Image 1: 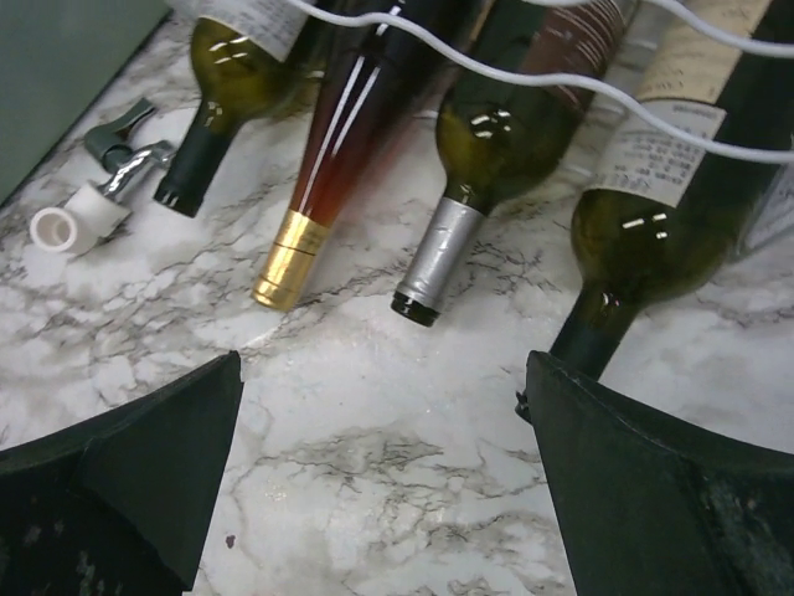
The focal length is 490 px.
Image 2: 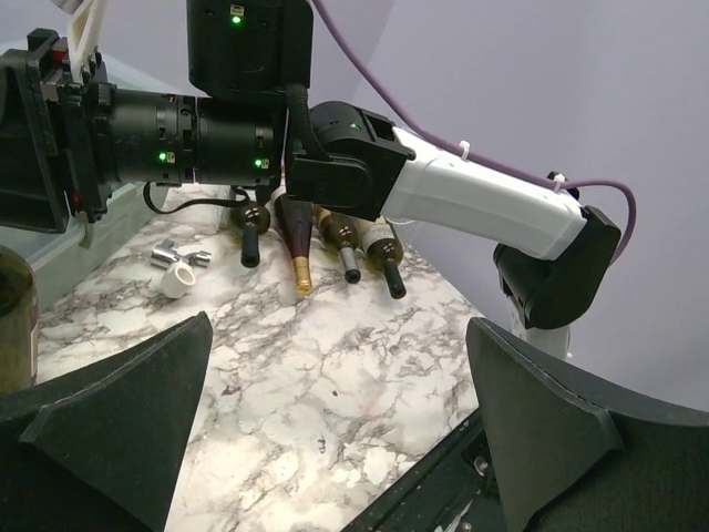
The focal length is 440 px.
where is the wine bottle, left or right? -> left
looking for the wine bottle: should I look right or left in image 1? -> right
